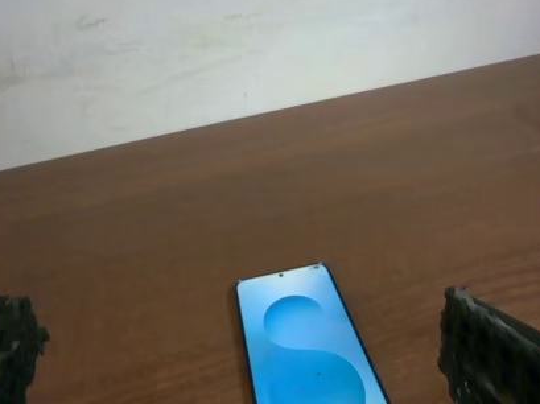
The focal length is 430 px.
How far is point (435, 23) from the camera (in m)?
0.63
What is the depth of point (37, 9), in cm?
51.5
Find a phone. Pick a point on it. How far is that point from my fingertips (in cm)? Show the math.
Where the fingertips would meet: at (237, 318), depth ≈ 9.5 cm
Phone: at (310, 366), depth ≈ 26.6 cm
Forward = object depth − fingertip depth = 26.6 − 9.5 = 17.1 cm
Right of the fingertips ≈ 4.4 cm
Down from the fingertips ≈ 9.0 cm
Distance = √(forward² + right² + down²) = √(17.1² + 4.4² + 9.0²) = 19.8 cm
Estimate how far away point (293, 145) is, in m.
0.54
